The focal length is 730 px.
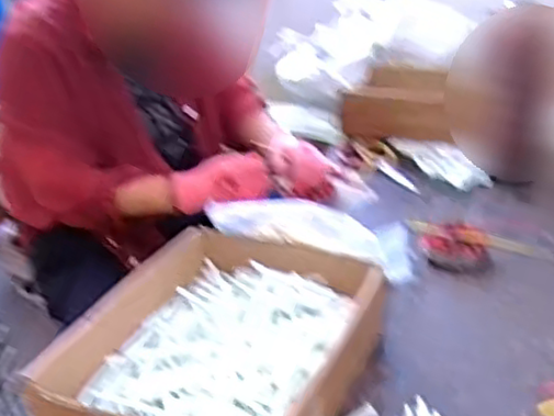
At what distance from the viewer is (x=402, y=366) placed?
0.75 m

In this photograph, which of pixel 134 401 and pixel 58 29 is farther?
pixel 58 29

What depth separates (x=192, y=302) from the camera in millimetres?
823

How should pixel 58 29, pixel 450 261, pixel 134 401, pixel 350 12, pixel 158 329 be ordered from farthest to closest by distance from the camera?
pixel 350 12, pixel 58 29, pixel 450 261, pixel 158 329, pixel 134 401

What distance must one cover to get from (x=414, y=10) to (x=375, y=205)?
817mm

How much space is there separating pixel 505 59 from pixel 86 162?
2.180ft

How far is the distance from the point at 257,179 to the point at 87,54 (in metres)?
0.31

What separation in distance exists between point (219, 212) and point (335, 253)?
0.14 meters

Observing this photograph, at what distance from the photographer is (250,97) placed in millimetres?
1332

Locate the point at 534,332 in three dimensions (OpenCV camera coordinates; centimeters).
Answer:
(29.2, 14.1, 81.3)

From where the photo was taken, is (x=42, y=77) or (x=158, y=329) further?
(x=42, y=77)

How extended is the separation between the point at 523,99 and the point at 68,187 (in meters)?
0.74

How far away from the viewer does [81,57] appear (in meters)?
1.11

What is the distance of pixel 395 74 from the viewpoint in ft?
4.85

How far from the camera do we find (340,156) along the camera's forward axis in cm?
124.9

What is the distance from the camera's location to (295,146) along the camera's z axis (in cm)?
120.6

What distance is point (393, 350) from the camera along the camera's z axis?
0.78 meters

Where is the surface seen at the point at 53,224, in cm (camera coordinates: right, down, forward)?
(-35.6, 2.7, 119.6)

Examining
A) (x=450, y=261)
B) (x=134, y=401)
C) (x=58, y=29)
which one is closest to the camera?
(x=134, y=401)

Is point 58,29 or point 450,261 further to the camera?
point 58,29

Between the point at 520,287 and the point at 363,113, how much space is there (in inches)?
21.05

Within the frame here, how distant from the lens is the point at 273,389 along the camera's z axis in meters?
0.70

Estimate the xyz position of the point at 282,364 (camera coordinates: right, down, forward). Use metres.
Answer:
(0.006, 0.155, 0.725)
